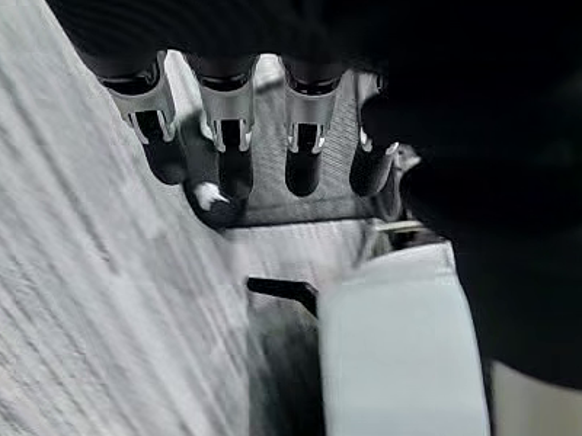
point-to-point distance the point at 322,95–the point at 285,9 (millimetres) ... 85
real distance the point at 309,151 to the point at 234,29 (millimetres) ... 102
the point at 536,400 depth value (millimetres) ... 65
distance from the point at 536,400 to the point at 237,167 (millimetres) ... 145
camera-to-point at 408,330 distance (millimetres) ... 559
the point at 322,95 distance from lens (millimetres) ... 158
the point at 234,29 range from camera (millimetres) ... 85
